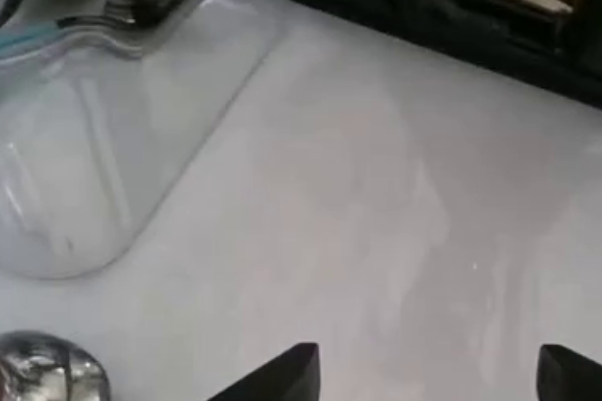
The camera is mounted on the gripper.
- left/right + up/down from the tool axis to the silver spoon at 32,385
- 12.9 cm left / 4.0 cm down.
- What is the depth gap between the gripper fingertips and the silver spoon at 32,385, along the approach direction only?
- 5.5 cm.
